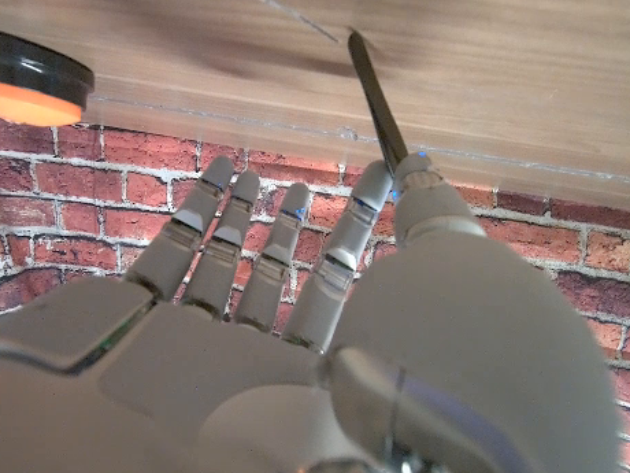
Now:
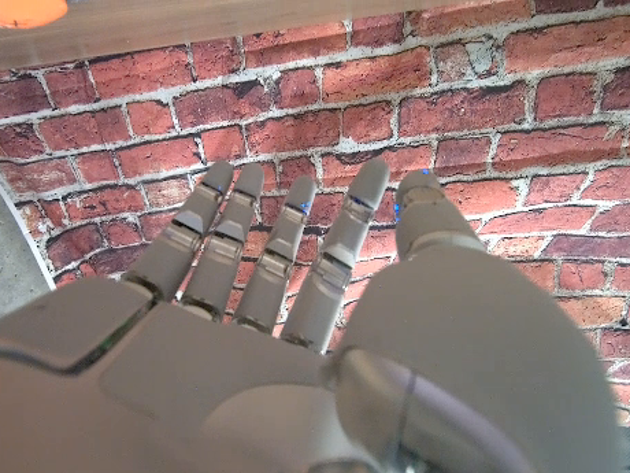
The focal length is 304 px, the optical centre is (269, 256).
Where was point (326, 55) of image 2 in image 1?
[319, 185]
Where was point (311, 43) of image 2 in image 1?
[308, 171]
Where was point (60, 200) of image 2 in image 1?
[31, 238]
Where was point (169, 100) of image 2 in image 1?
[168, 180]
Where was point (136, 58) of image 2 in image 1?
[148, 137]
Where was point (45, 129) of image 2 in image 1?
[41, 170]
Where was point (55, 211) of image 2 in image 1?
[21, 248]
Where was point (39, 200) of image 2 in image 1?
[7, 235]
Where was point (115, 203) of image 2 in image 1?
[87, 255]
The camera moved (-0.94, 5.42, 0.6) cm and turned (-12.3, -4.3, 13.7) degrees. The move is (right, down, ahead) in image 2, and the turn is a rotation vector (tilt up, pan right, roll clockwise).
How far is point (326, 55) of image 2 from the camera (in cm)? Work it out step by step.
Same point in image 1: (319, 185)
Lens distortion: small, but non-square pixels can throw off triangulation
Estimated depth ≈ 53.3 cm
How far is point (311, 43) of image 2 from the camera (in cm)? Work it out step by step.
Same point in image 1: (308, 171)
Lens distortion: small, but non-square pixels can throw off triangulation
Estimated depth ≈ 53.1 cm
